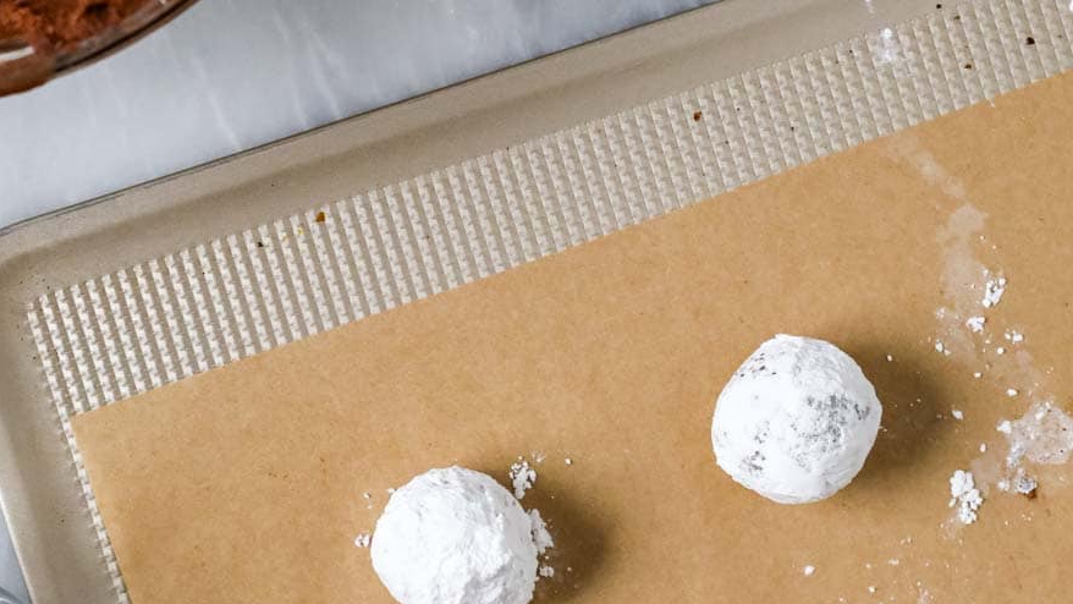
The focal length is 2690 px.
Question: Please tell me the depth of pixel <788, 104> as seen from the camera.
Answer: Approx. 73.9 centimeters

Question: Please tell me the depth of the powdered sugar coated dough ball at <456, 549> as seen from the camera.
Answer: Approx. 69.6 centimeters

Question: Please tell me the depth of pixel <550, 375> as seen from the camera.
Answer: Approx. 73.3 centimeters

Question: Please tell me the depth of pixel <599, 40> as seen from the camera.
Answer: Approx. 73.3 centimeters

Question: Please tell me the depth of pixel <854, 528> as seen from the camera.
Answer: Approx. 73.6 centimeters

